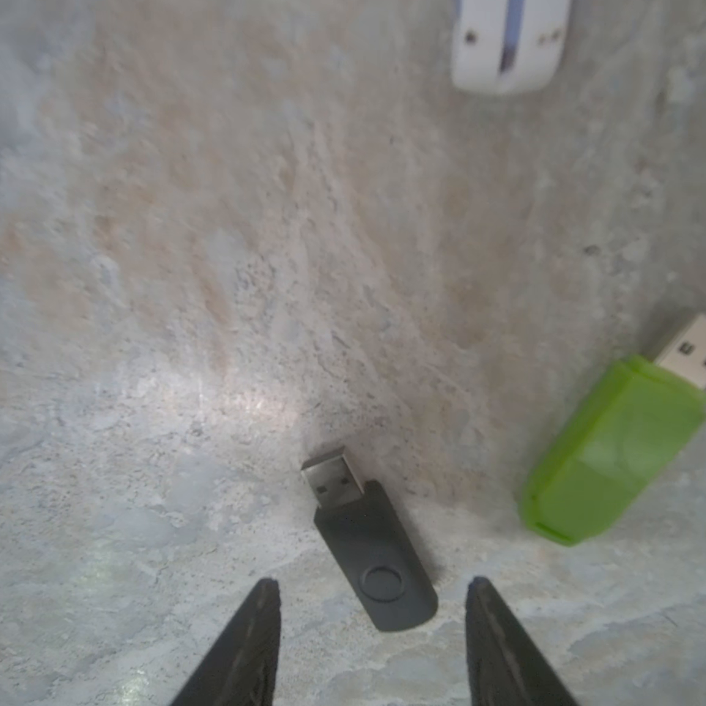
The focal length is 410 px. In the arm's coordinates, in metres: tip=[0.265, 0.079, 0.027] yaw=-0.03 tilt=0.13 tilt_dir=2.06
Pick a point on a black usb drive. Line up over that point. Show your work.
Black usb drive: at (377, 559)
Spot straight below the gripper: (377, 552)
Offset right in the picture: about -0.001 m
Offset up in the picture: about -0.002 m
Picture right, in the arm's axes = (cos(yaw), sin(yaw)) = (cos(-0.03), sin(-0.03)) = (1.000, -0.030)
Picture up, in the arm's axes = (-sin(yaw), cos(yaw)) = (0.030, 1.000)
Move = offset right * picture right + offset up * picture up = -0.001 * (1.000, -0.030) + (-0.002) * (0.030, 1.000) = (-0.001, -0.002) m
New position = tip + move = (0.265, 0.079) + (-0.001, -0.002) = (0.264, 0.077) m
Distance to move = sqrt((-0.001)^2 + (-0.002)^2) = 0.002 m
Lined up to begin with (within 0.02 m)? 0.002 < 0.02, so yes
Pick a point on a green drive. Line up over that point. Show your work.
Green drive: at (615, 454)
Spot straight below the gripper: (377, 552)
Offset right in the picture: about 0.051 m
Offset up in the picture: about 0.032 m
Picture right, in the arm's axes = (cos(yaw), sin(yaw)) = (cos(-0.03), sin(-0.03)) = (1.000, -0.030)
Picture up, in the arm's axes = (-sin(yaw), cos(yaw)) = (0.030, 1.000)
Move = offset right * picture right + offset up * picture up = 0.051 * (1.000, -0.030) + 0.032 * (0.030, 1.000) = (0.052, 0.030) m
New position = tip + move = (0.265, 0.079) + (0.052, 0.030) = (0.317, 0.109) m
Distance to move = sqrt(0.052^2 + 0.030^2) = 0.060 m
Lined up to begin with (within 0.02 m)? 0.060 >= 0.02, so no
